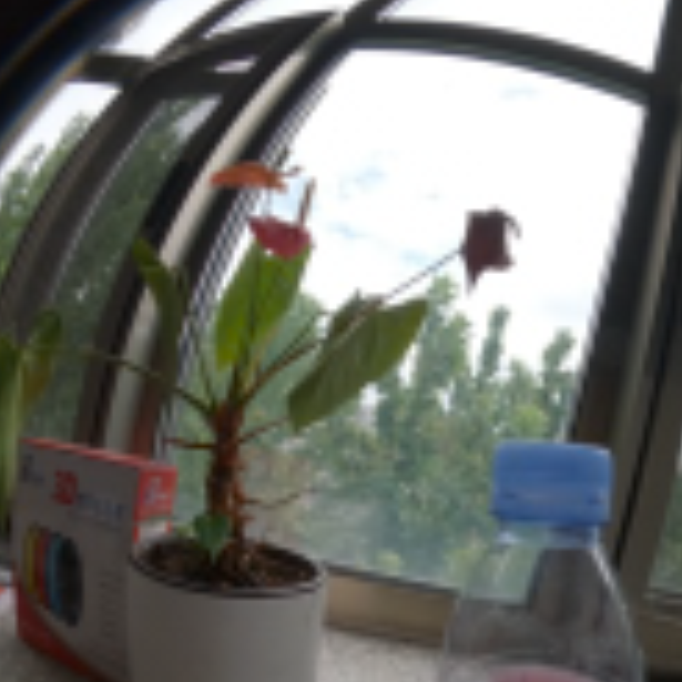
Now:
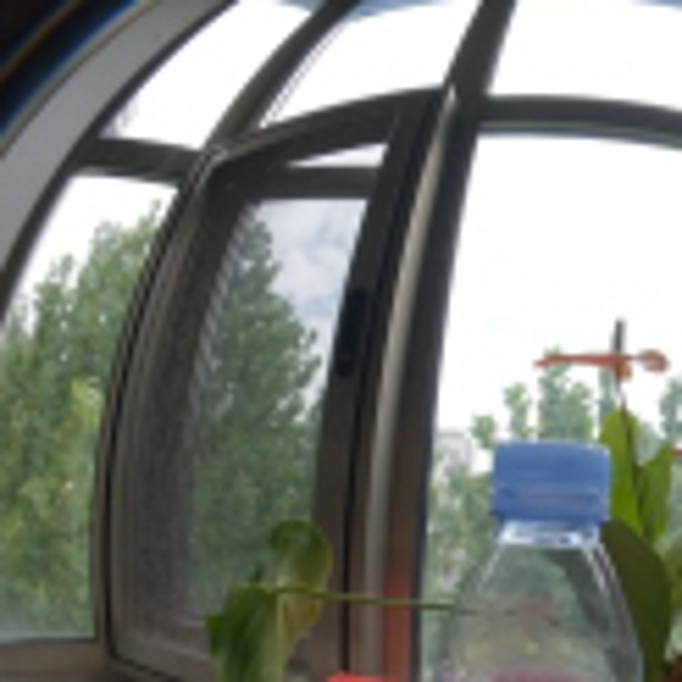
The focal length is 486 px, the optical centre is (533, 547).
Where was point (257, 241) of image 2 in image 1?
[151, 131]
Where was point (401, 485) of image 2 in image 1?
[169, 323]
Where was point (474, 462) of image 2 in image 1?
hidden
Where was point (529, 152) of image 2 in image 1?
[384, 65]
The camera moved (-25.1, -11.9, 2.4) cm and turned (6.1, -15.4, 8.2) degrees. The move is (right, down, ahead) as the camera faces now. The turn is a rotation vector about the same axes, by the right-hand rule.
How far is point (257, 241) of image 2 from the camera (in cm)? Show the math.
In image 1: (151, 131)
Lens distortion: too large to triangulate
Depth by eye ≈ 66.8 cm
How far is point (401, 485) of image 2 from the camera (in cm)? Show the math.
In image 1: (169, 323)
Lens distortion: too large to triangulate
Depth by eye ≈ 65.5 cm
